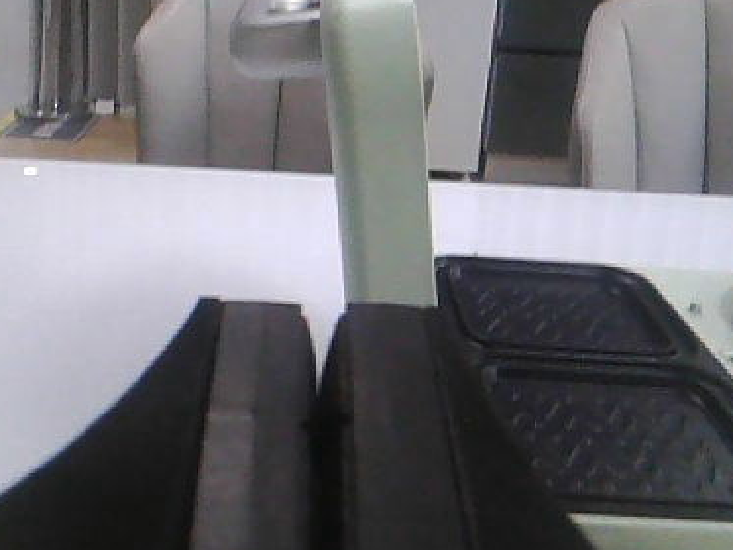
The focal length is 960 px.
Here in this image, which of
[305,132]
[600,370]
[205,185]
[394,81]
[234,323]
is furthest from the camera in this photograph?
[305,132]

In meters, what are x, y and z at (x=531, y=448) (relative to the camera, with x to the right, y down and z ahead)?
(0.069, 0.072, 0.420)

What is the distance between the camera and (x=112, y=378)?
0.56 metres

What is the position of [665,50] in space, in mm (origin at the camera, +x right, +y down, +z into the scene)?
(428, -322, 1376)

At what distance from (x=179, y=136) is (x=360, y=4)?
4.146ft

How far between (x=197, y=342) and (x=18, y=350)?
0.50 m

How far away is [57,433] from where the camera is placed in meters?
0.50

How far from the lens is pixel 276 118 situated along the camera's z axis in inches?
63.32

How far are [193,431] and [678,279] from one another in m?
0.54

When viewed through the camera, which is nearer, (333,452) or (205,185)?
(333,452)

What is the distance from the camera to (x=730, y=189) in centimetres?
142.4

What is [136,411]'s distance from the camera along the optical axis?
0.305ft

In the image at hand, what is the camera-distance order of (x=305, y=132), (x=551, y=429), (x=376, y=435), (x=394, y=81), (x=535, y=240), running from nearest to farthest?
(x=376, y=435)
(x=394, y=81)
(x=551, y=429)
(x=535, y=240)
(x=305, y=132)

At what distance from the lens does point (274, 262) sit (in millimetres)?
726

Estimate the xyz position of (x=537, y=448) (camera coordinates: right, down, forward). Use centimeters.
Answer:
(7.1, 7.2, 42.1)

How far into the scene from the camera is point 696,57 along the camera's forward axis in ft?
4.58

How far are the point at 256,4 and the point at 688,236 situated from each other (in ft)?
1.90

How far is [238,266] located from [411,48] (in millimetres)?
430

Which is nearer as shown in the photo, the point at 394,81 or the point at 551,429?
the point at 394,81

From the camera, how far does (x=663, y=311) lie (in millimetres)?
551

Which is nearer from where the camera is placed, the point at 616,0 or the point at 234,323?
the point at 234,323

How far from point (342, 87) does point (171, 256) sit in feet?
1.43

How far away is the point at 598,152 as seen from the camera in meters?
1.29
